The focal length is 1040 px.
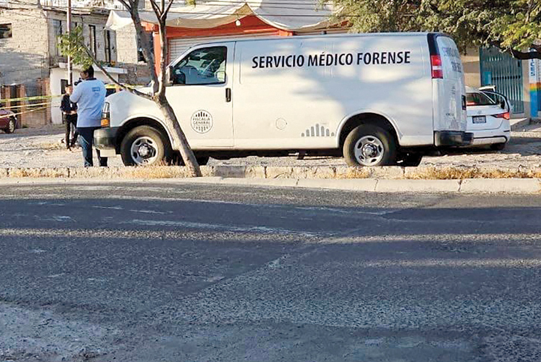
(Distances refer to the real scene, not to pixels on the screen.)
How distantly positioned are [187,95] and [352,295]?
10.2 meters

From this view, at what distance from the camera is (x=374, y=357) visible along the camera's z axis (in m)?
5.07

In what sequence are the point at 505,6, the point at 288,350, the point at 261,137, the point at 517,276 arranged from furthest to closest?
the point at 505,6 → the point at 261,137 → the point at 517,276 → the point at 288,350

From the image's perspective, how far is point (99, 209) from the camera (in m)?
10.7

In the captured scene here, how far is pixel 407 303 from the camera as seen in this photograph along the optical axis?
6198 mm

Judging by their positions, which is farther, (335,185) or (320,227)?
(335,185)

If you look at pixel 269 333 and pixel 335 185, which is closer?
pixel 269 333

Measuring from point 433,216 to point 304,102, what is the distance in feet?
19.1

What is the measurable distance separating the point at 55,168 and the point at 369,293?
1079 centimetres

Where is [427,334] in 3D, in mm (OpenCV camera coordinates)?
(831, 808, 5485)

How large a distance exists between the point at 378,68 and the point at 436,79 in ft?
2.85

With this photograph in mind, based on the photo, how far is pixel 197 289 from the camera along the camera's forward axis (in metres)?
6.75

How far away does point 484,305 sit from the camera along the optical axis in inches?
239

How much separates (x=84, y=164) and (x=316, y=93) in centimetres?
456

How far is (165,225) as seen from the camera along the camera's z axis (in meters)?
9.49

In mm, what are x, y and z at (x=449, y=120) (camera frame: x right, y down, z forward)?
(2649, -887, 15367)

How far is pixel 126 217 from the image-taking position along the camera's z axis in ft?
33.0

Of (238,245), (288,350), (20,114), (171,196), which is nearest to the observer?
(288,350)

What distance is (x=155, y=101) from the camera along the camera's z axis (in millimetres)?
15574

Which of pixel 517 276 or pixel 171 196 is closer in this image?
pixel 517 276

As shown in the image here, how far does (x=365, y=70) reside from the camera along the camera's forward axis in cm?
1555

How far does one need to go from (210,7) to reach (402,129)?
61.3 ft

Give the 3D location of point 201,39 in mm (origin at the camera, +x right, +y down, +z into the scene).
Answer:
(-2260, -4636, 34025)
